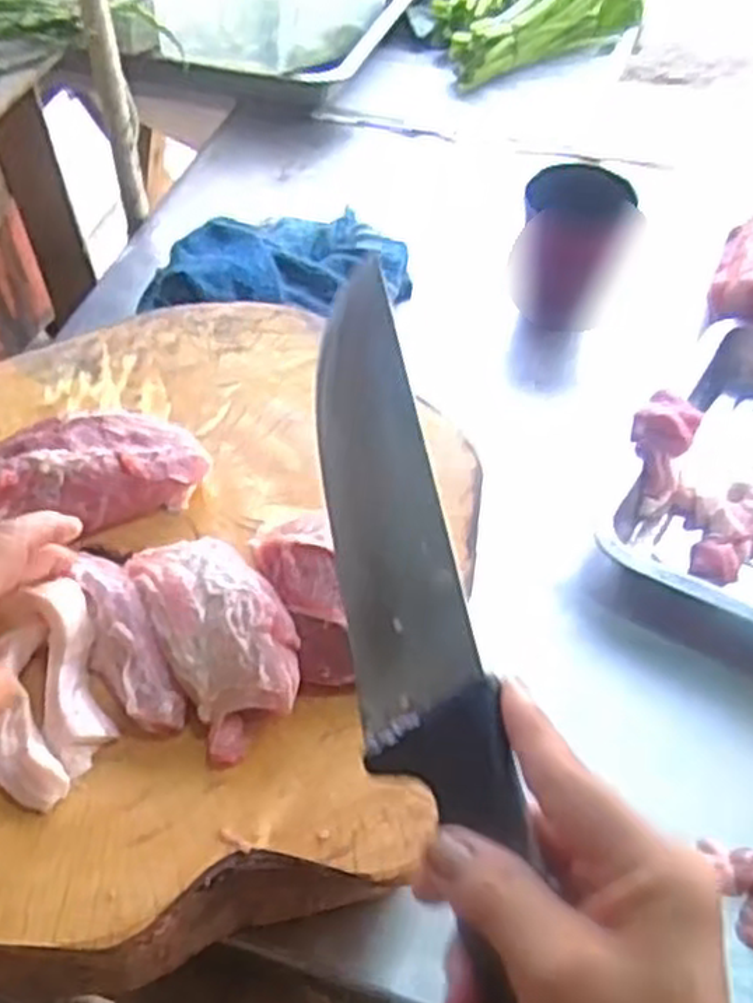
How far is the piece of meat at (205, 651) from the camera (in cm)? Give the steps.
Edges: (146, 549), (238, 759)
Physical size ~ 10.8 cm
Size in pixels = sqrt((238 - 146)**2 + (759 - 549)**2) = 229 px
Focal length ~ 970 px
Distance = focal length * physical size / size in pixels = 970 * 10.8 / 229 = 45.7 cm
